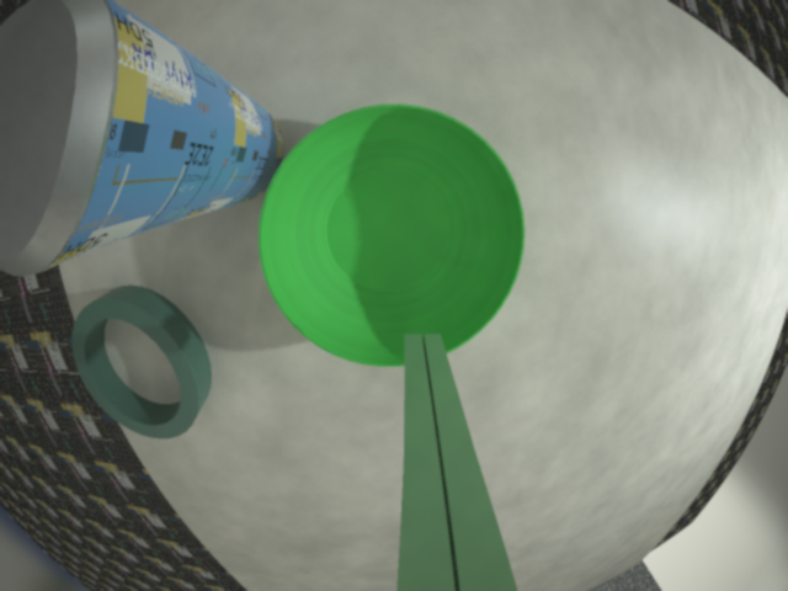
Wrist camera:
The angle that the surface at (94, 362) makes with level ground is 90 deg.
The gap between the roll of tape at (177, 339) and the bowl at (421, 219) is 2.8 in.
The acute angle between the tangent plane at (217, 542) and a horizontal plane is 0 deg.
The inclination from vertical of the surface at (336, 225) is 90 deg.
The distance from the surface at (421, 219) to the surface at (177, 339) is 5.7 in.
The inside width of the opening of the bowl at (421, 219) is 4.4 in.
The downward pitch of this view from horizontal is 69 deg.
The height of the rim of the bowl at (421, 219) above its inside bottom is 1.4 in.
